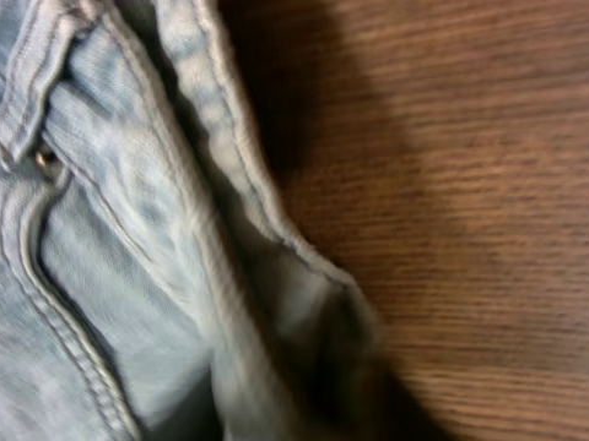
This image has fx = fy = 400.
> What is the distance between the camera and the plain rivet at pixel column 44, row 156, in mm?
112 mm.
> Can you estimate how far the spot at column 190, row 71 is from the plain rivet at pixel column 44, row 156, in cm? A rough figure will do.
5 cm.
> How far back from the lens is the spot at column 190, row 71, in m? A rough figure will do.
0.09 m.
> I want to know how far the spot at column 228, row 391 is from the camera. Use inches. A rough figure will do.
3 in.
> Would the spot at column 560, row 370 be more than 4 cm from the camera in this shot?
Yes.
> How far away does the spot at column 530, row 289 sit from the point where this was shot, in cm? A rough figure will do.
8 cm.
